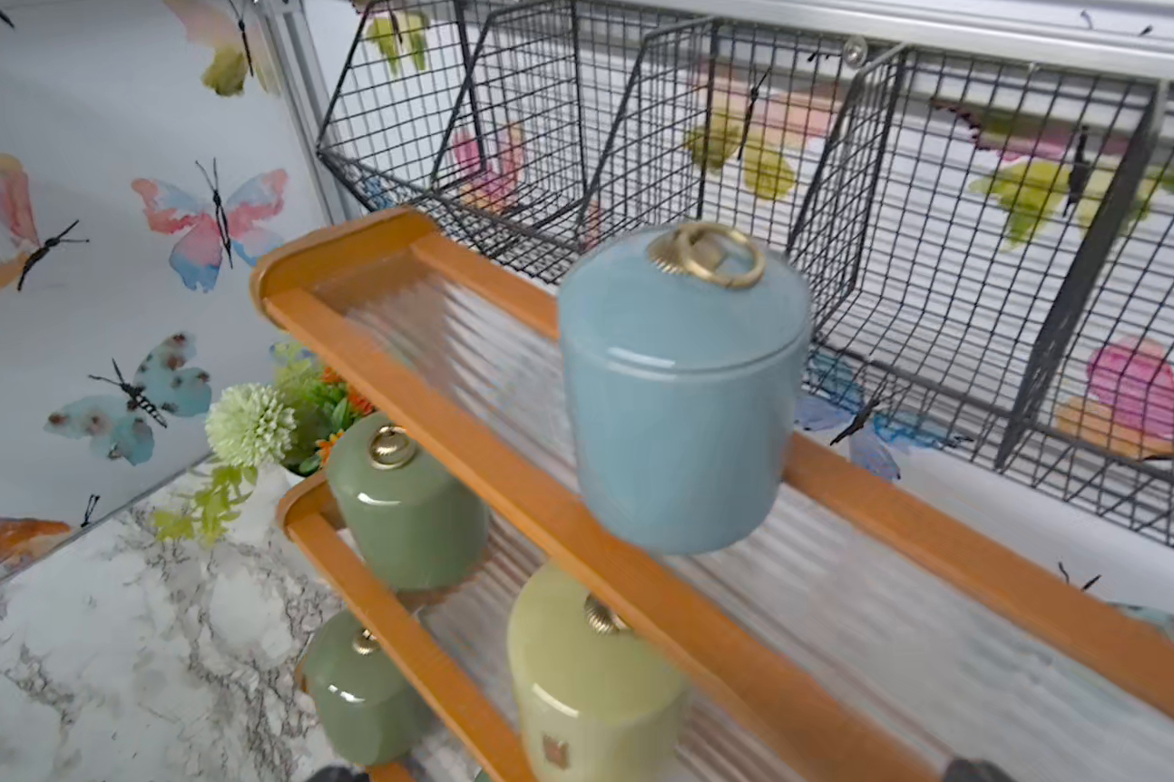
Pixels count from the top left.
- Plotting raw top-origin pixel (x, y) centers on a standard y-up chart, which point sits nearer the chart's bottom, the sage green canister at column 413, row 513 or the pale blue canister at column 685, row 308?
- The pale blue canister
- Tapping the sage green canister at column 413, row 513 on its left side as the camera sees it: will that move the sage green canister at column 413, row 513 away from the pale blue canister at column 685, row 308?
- No
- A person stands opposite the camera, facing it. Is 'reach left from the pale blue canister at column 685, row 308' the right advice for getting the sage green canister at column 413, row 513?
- No
